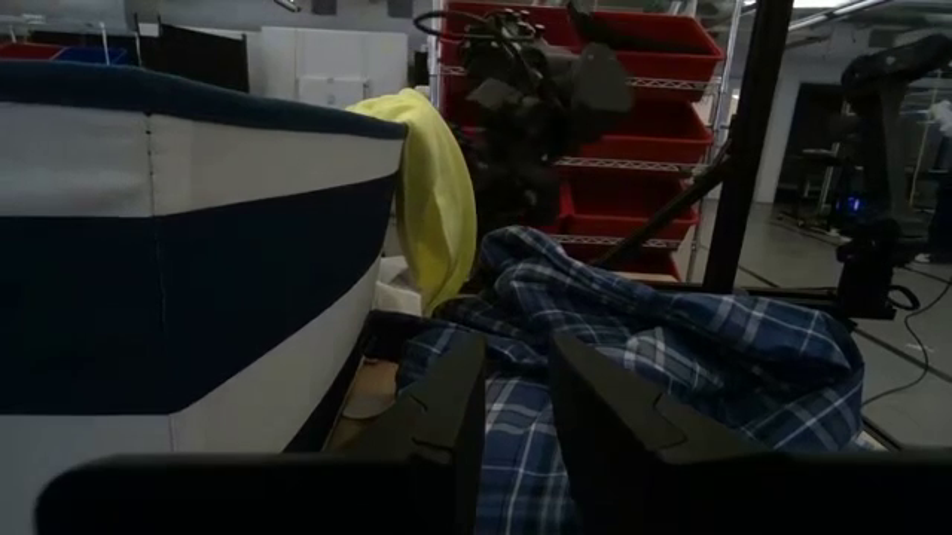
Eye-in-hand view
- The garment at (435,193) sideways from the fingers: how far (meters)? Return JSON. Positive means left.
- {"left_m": 0.041}
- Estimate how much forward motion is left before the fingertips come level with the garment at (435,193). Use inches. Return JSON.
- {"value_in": 8.8}
